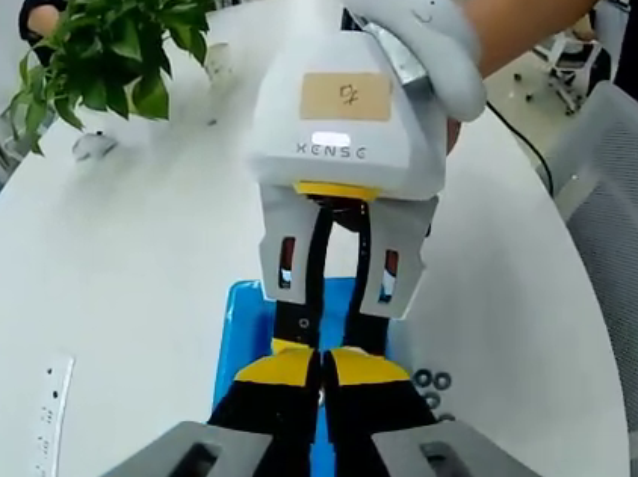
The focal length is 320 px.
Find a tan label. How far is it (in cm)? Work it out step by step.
Location: (351, 97)
Edges: (301, 96), (390, 96)
Span in pixels = 390 - 301 = 89 px
Actual span ≈ 2.5 cm
Depth = focal length · actual span / span in pixels = 320 · 2.5 / 89 = 9.0 cm
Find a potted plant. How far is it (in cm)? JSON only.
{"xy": [109, 64], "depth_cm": 34.5}
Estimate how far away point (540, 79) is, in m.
1.91
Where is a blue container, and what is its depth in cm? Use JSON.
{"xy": [247, 332], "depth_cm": 24.7}
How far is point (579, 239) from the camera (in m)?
0.31
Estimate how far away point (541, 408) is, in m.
0.18
